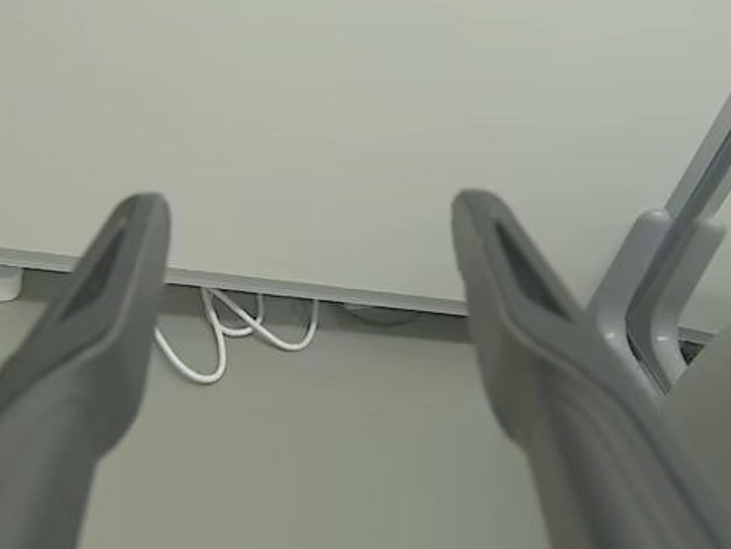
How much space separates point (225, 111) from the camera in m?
0.686

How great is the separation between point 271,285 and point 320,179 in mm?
141

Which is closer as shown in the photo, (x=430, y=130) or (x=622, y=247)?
(x=430, y=130)

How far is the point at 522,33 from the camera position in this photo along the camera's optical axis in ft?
2.277

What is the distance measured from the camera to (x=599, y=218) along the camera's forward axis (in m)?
0.859

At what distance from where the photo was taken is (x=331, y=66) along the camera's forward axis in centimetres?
67.7

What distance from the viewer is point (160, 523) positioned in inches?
25.99

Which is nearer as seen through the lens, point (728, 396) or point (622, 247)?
point (728, 396)

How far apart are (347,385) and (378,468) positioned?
0.344ft

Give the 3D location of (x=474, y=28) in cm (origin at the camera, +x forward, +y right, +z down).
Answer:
(68.2, 10.1, -22.6)

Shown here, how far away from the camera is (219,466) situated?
722 millimetres

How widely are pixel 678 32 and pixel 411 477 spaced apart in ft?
1.664

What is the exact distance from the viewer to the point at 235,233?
30.59 inches

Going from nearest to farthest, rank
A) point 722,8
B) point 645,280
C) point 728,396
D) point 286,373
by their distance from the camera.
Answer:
point 728,396
point 722,8
point 286,373
point 645,280

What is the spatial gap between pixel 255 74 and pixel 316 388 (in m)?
0.344

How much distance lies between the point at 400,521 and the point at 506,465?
150 millimetres

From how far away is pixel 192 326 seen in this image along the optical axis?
847 mm

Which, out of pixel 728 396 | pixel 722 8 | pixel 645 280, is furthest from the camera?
pixel 645 280

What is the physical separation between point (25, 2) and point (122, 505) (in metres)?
0.425

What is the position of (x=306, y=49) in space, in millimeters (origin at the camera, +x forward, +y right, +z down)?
(663, -52, -202)

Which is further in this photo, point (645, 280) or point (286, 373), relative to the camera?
point (645, 280)

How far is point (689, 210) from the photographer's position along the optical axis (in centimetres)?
88.7

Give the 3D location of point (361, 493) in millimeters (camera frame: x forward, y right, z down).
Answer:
(751, -4, 202)
